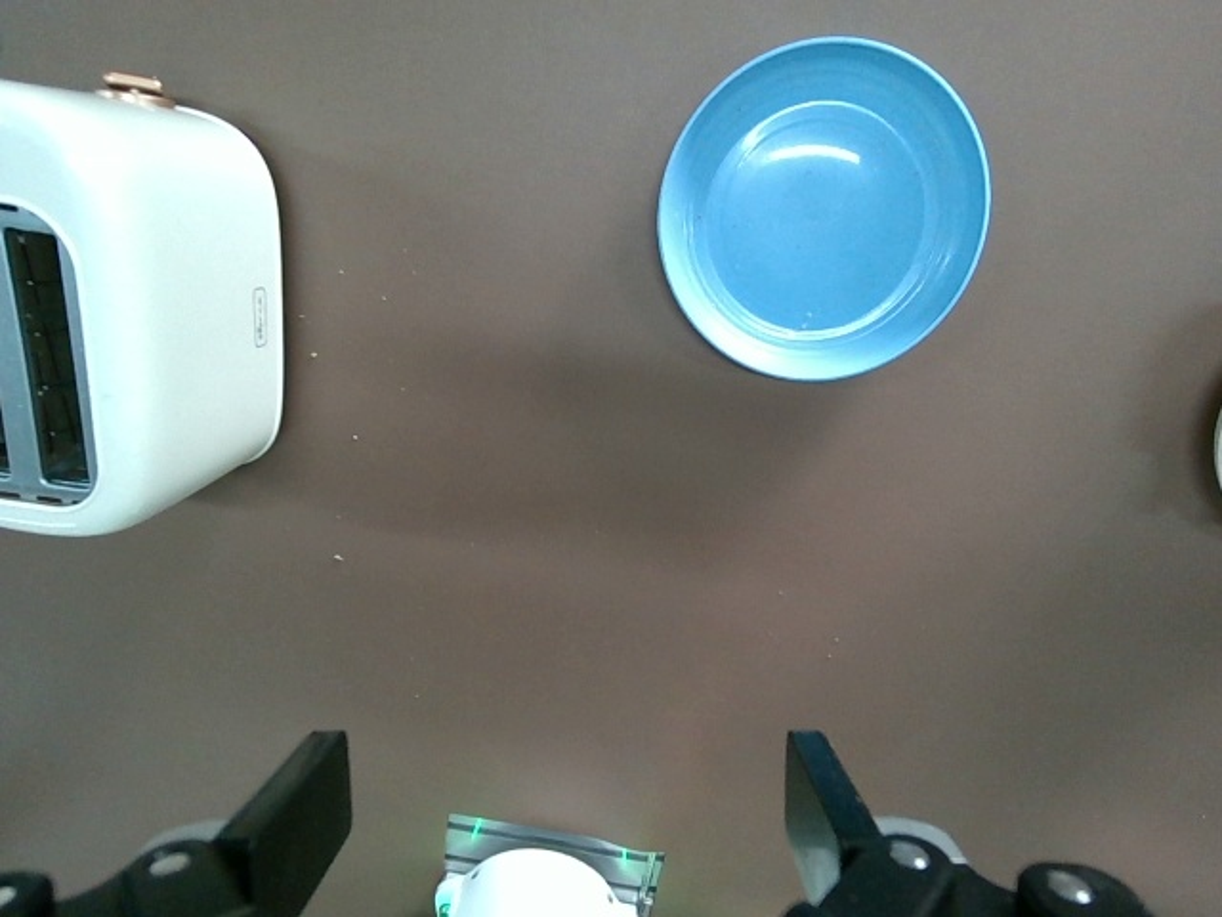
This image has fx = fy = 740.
width across the blue plate = 19.6 centimetres
the blue plate distance to camera = 46.2 centimetres
